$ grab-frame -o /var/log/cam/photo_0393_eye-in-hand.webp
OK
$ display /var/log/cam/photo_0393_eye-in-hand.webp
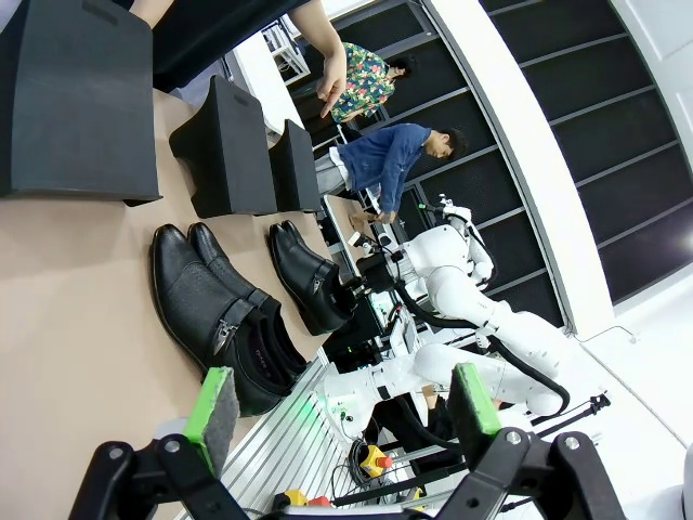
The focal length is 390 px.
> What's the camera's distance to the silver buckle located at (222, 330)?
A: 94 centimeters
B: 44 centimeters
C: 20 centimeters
B
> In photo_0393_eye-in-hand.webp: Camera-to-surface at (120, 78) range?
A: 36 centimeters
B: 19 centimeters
A
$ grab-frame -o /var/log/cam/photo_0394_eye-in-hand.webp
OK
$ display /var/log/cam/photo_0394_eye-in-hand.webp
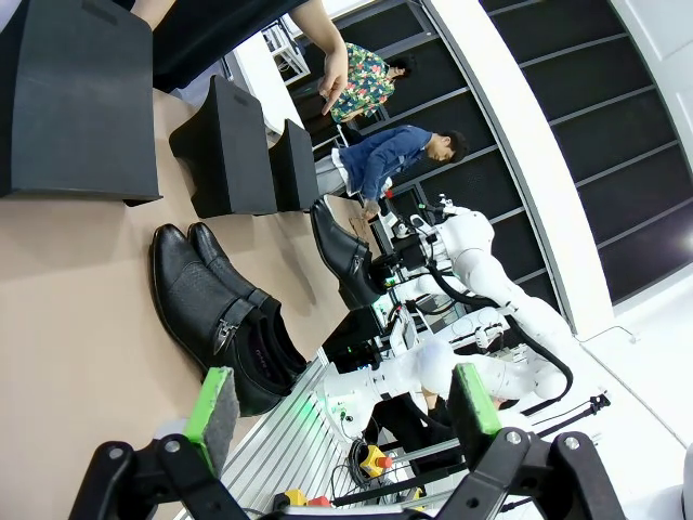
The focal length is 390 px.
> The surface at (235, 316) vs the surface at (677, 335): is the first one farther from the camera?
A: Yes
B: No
B
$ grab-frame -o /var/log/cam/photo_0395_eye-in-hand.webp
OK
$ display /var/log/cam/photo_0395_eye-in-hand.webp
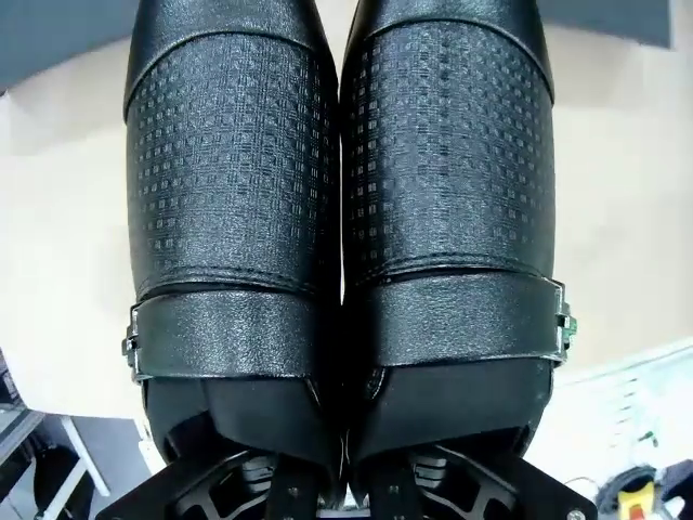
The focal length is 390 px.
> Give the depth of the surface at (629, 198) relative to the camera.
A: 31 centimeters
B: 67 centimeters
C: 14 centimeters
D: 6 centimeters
A
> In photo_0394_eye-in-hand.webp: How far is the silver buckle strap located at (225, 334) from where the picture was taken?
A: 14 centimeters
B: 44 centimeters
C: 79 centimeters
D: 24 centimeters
B
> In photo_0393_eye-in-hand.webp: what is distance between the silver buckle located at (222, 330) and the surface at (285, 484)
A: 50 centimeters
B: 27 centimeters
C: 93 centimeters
A
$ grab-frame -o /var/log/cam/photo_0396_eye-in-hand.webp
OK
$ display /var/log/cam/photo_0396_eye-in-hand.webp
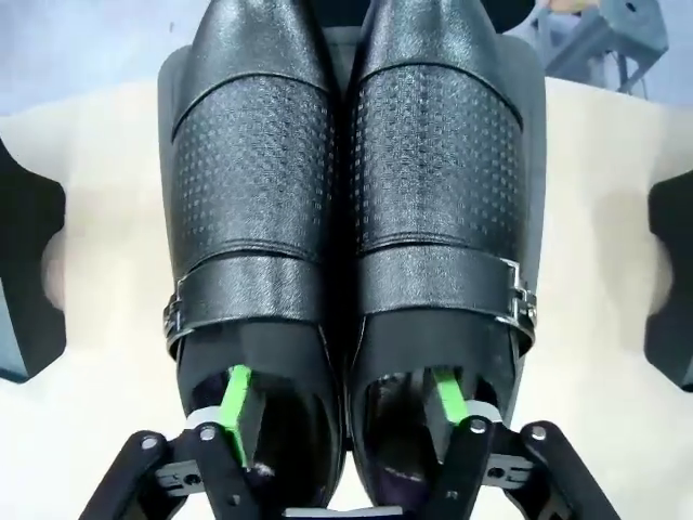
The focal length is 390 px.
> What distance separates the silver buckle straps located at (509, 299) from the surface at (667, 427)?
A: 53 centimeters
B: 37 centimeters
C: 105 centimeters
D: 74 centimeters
B
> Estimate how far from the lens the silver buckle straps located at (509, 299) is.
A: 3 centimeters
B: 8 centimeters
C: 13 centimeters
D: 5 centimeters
C
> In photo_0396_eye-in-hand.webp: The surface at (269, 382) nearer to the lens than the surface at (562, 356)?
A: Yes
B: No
A
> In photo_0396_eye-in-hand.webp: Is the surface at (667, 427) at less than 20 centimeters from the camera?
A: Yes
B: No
B
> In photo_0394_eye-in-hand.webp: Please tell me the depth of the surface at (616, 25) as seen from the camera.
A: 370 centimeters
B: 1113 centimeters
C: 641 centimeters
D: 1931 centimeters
A
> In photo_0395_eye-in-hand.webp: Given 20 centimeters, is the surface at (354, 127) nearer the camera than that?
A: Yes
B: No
A
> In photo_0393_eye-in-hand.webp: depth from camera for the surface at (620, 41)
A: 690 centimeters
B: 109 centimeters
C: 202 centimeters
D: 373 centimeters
D
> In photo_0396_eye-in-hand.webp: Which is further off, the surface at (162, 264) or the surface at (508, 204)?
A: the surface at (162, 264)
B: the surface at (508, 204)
A
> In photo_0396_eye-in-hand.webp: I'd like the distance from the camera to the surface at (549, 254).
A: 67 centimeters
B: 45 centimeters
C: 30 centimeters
C
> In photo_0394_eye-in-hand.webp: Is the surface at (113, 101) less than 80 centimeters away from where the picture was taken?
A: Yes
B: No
A
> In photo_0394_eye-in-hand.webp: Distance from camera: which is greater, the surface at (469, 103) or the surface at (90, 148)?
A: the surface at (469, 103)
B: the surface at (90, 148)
A
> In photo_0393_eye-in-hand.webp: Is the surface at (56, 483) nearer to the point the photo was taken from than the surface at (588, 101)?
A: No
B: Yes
B
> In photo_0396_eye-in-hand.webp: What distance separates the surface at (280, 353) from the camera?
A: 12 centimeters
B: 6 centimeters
A
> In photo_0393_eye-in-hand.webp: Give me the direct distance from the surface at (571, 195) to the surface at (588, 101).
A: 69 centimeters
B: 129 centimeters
B
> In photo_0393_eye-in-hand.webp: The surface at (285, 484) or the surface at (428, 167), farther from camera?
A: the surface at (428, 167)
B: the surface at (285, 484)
A
